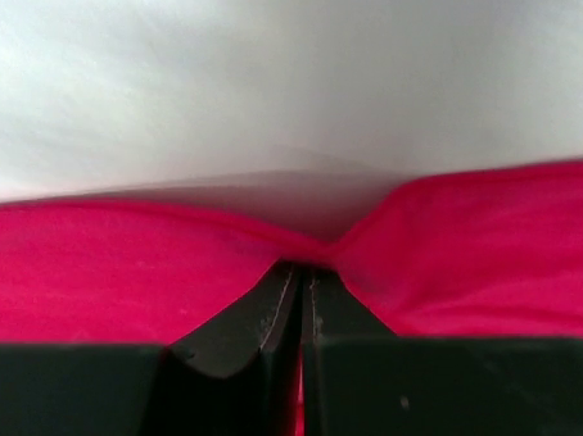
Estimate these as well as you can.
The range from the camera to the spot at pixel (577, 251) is 12.1 cm.
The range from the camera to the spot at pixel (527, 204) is 11.5 cm.
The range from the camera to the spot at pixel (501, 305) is 13.5 cm.
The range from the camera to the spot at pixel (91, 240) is 13.2 cm.
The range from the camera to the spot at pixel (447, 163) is 11.2 cm.
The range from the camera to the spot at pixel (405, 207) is 12.0 cm.
